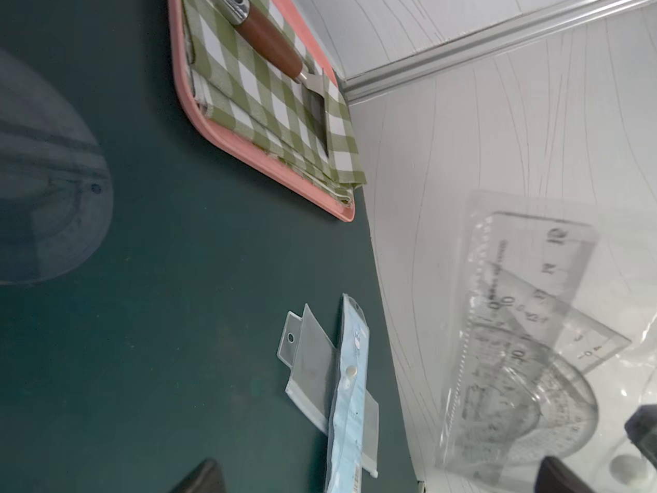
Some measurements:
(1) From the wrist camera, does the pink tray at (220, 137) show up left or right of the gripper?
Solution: Looks like left.
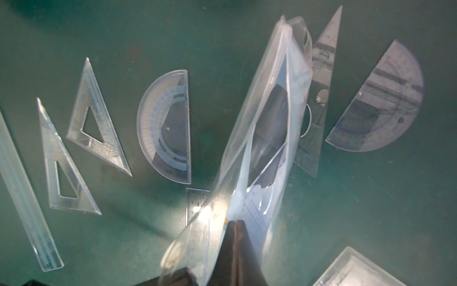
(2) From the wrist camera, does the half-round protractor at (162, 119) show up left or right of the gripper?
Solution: Looks like left.
